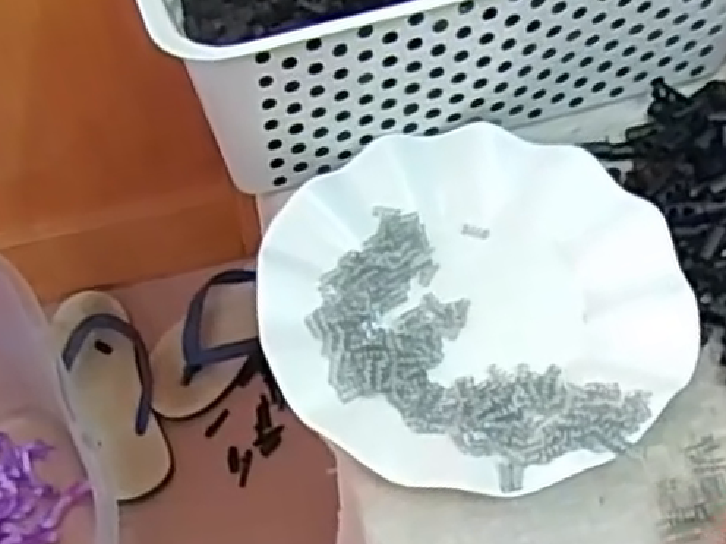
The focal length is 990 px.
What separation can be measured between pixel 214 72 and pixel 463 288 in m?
0.15

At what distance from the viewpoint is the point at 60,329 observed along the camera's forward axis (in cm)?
101.3

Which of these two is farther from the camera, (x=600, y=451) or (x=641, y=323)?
(x=641, y=323)

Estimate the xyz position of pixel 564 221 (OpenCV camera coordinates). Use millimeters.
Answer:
(95, -24, 469)

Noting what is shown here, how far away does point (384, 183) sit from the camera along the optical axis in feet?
1.58

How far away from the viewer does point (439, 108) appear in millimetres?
474

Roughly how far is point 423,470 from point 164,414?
601 mm

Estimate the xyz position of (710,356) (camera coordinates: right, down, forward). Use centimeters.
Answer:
(15.2, 3.7, 43.8)

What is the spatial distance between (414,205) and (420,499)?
14.6 cm

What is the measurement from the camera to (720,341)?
43.8 cm

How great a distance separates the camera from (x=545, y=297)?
454mm

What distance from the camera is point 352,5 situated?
470 millimetres

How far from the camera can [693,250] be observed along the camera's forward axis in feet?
1.51

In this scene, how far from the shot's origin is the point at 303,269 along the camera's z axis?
0.45 meters

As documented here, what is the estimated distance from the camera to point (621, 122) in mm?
510

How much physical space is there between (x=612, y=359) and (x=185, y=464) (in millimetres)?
595

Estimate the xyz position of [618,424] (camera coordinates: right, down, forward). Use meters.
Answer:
(0.102, 0.061, 0.399)

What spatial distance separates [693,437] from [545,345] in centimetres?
7.2

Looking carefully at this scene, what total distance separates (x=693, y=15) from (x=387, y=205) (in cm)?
17.1

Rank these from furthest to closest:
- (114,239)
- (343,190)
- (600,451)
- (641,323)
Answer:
1. (114,239)
2. (343,190)
3. (641,323)
4. (600,451)

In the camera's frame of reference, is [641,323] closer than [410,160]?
Yes

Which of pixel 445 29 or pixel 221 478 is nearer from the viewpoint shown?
pixel 445 29

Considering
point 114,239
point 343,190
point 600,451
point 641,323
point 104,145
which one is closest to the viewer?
point 600,451
